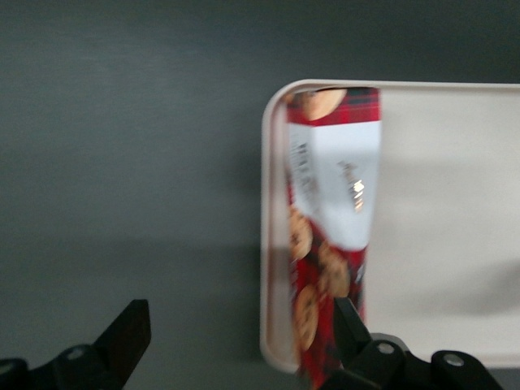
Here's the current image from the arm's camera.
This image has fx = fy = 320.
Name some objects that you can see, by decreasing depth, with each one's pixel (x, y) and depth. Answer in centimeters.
white plastic tray: [443, 271], 29.7 cm
red cookie package: [334, 136], 18.5 cm

